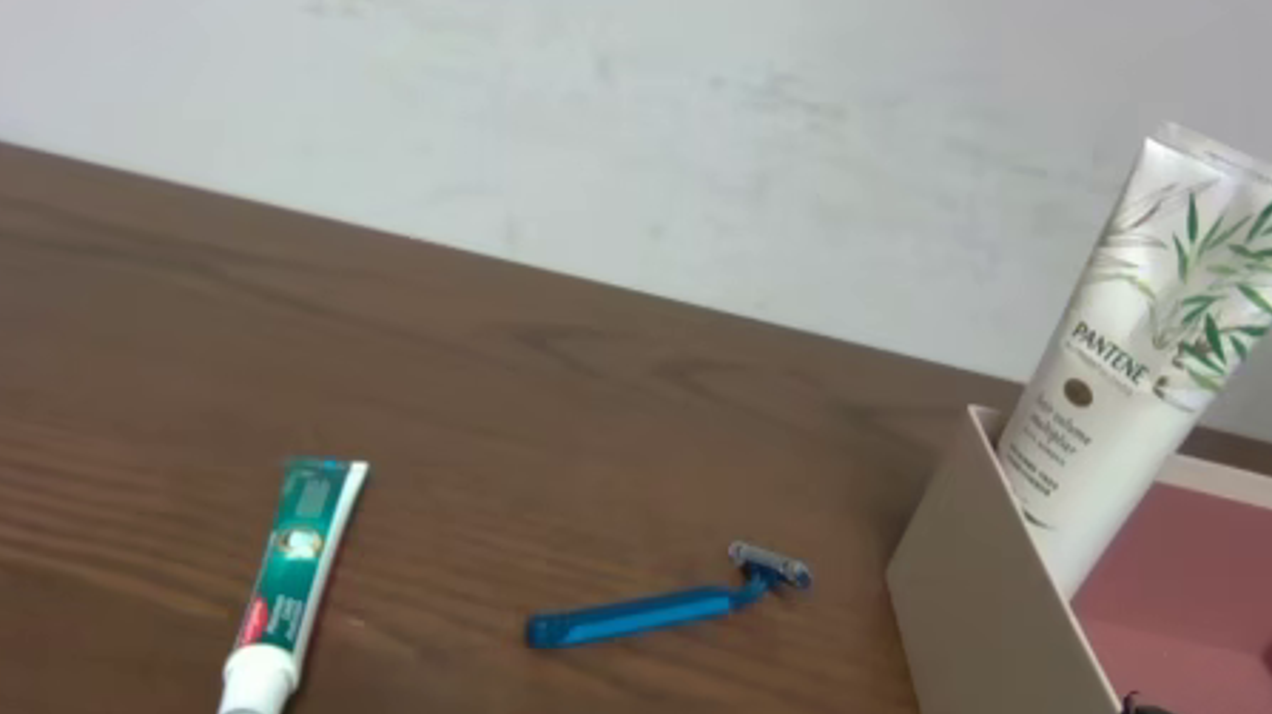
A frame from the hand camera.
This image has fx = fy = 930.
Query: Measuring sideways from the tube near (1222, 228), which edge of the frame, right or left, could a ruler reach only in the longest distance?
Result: Left
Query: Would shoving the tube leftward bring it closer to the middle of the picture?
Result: Yes
